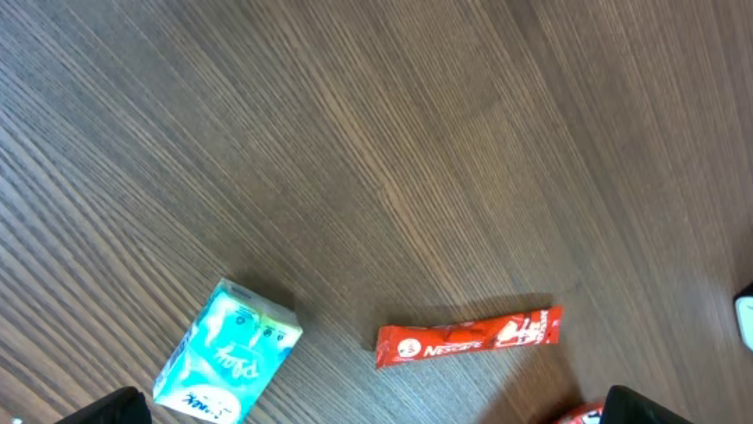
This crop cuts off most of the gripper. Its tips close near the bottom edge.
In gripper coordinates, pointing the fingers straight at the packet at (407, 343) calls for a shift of 1 inch right and 4 inches down.
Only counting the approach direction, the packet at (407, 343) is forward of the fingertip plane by 7 inches.
